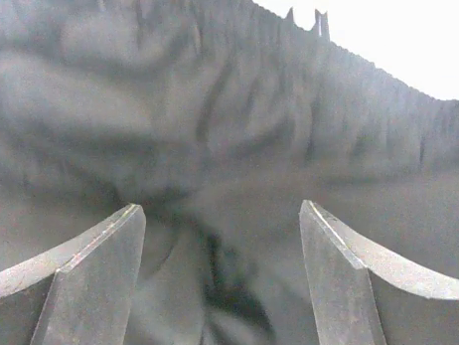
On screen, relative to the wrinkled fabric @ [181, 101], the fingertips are lower.
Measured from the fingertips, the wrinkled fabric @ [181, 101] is 11.7 cm away.
